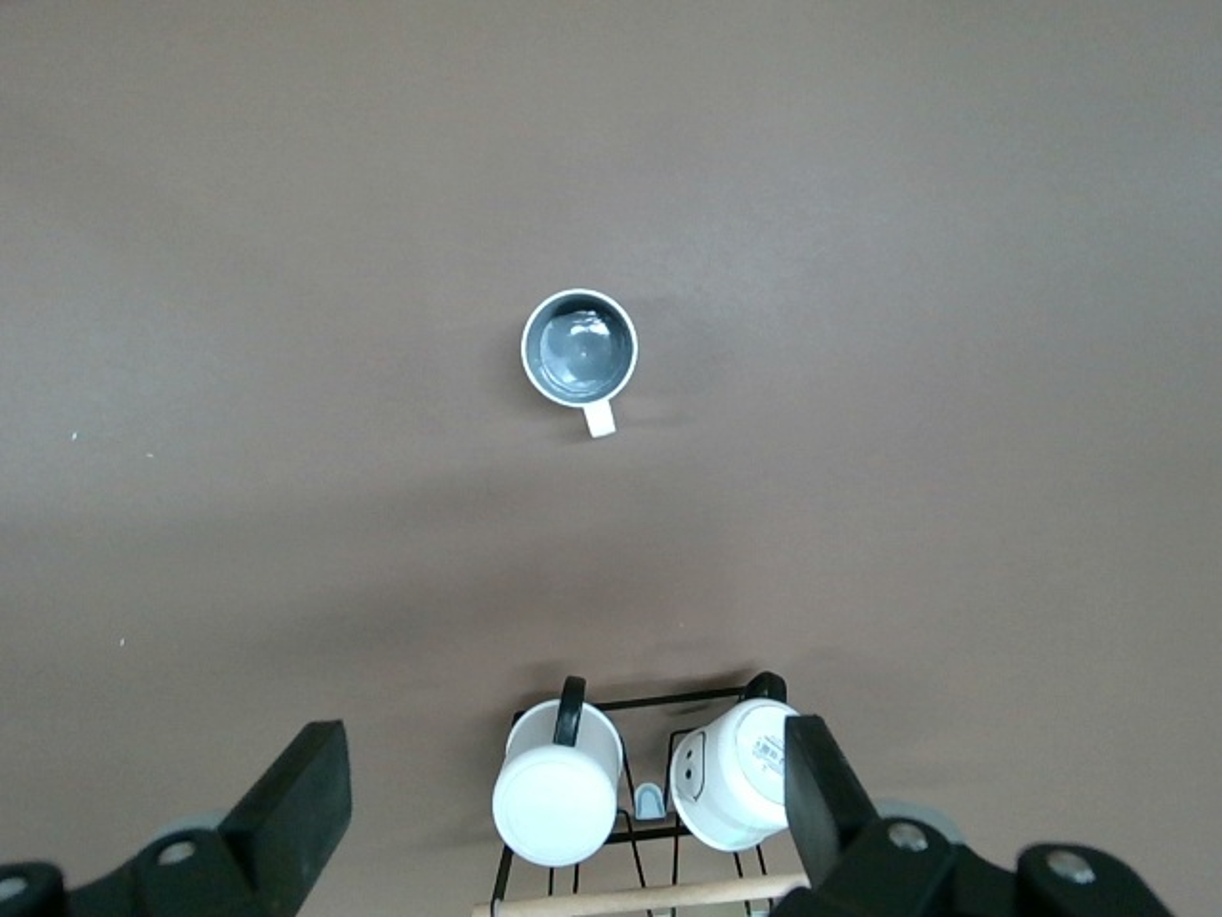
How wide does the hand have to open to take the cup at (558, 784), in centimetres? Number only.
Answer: 8.0
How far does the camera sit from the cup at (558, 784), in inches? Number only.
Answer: 19.9
